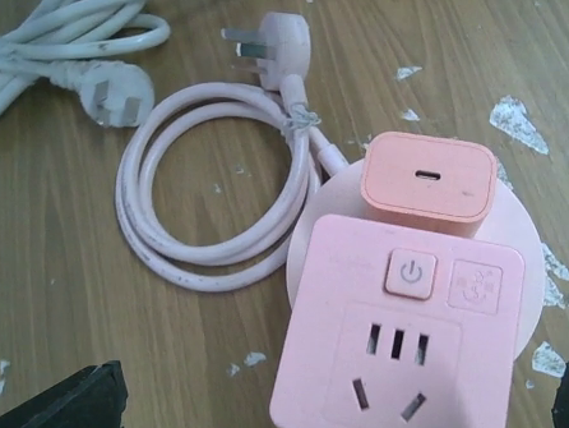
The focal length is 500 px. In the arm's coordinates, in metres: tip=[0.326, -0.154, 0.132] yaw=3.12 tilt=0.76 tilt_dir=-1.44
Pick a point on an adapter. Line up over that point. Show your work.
Adapter: pixel (396, 363)
Where the gripper would land: (357, 388)
Gap right in the picture ≈ 0.011 m
Gap up in the picture ≈ 0.006 m
Picture right, in the arm's axes = (cos(yaw), sin(yaw)) = (cos(3.12), sin(3.12)) = (-1.000, 0.022)
Picture up, in the arm's axes = (-sin(yaw), cos(yaw)) = (-0.022, -1.000)
Move = gap right * picture right + gap up * picture up = 0.011 * (-1.000, 0.022) + 0.006 * (-0.022, -1.000) = (-0.011, -0.006) m
Goal = tip + move = (0.326, -0.154) + (-0.011, -0.006) = (0.315, -0.160) m
Distance to move = sqrt((-0.011)^2 + (-0.006)^2) = 0.013 m
Lined up already (within 0.02 m)? 0.013 < 0.02, so yes
